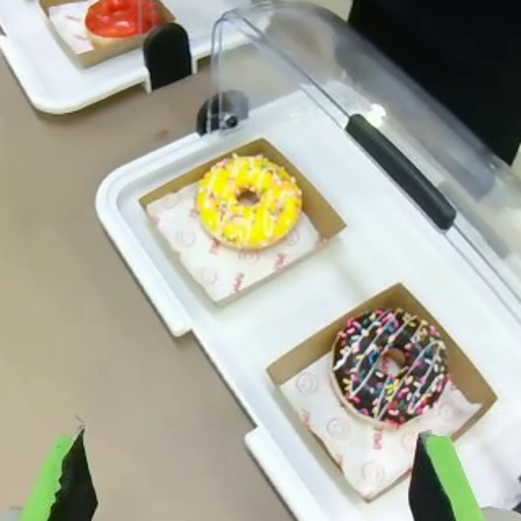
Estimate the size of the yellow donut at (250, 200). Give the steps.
Real size ≈ 9.0 cm
Edge pixels: (213, 236), (282, 168)
Size in the image = √((282 - 213)² + (236 - 168)²) = 97 px
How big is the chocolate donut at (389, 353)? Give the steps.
Real size ≈ 8.9 cm
Edge pixels: (390, 311), (390, 423)
Size in the image = 423 - 311 = 112 px
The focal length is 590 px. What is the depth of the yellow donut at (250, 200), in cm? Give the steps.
Distance = focal length · real size / size in the image = 590 · 9.0 / 97 = 54.7 cm
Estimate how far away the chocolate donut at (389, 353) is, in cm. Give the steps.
Distance = focal length · real size / size in the image = 590 · 8.9 / 112 = 46.9 cm
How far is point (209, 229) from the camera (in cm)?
52.2
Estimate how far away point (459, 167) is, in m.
0.356
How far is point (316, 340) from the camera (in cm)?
46.5
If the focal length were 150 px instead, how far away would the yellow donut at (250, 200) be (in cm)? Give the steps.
Distance = focal length · real size / size in the image = 150 · 9.0 / 97 = 13.9 cm
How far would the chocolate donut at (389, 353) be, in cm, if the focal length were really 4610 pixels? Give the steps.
Distance = focal length · real size / size in the image = 4610 · 8.9 / 112 = 366.3 cm
